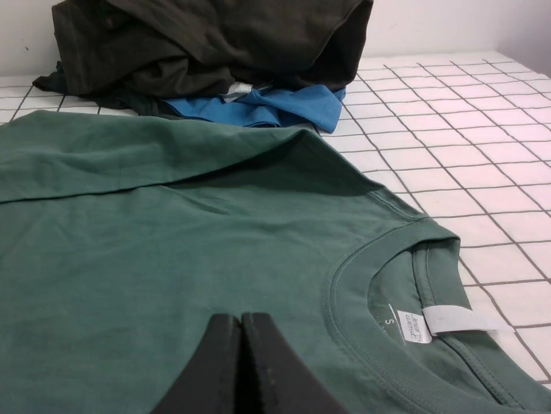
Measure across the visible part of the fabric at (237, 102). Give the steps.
Physical span ≈ 18.4 cm
Edge pixels: (175, 98), (340, 109)
Span in pixels = sqrt((340 - 175)^2 + (109 - 98)^2) = 165 px
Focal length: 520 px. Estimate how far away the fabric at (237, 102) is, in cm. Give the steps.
Distance = focal length * physical span / span in pixels = 520 * 18.4 / 165 = 58.0 cm
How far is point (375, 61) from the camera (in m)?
0.740
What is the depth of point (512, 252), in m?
0.375
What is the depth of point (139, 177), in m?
0.470
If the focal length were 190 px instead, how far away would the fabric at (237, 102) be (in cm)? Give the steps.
Distance = focal length * physical span / span in pixels = 190 * 18.4 / 165 = 21.2 cm
